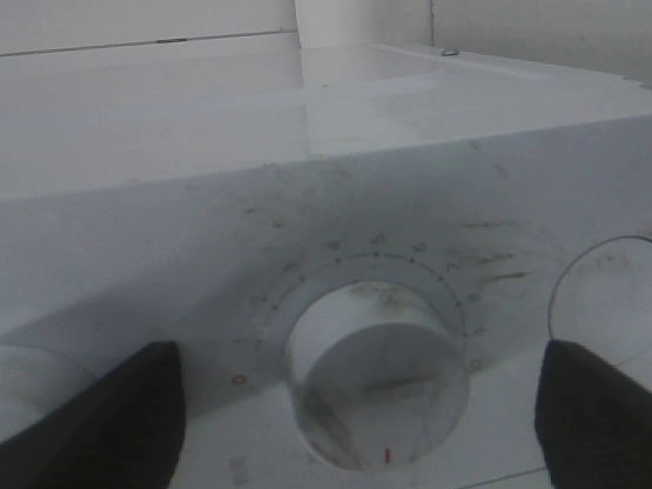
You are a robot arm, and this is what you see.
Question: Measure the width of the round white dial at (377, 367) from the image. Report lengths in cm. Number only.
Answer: 3.6

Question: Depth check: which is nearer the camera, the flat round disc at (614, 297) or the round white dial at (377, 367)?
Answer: round white dial

